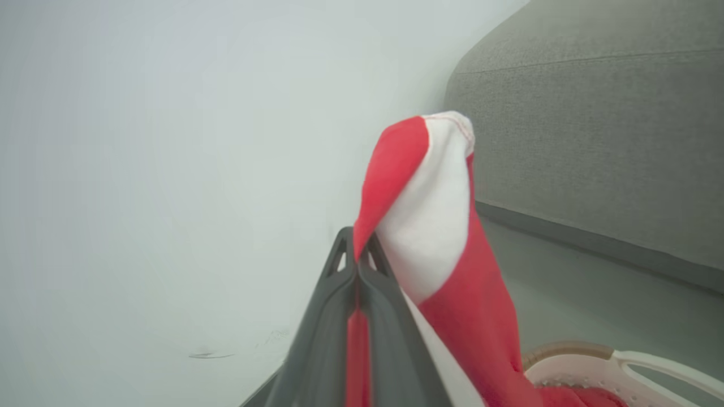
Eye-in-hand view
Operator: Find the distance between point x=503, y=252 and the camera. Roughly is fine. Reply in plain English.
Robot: Around 494 mm.
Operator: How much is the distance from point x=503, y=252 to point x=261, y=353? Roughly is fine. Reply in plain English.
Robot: Best guess: 449 mm.
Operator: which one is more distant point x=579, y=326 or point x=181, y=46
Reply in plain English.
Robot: Point x=579, y=326, by depth.
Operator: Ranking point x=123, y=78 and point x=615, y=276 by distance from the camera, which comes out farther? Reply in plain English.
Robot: Point x=615, y=276, I'd say.
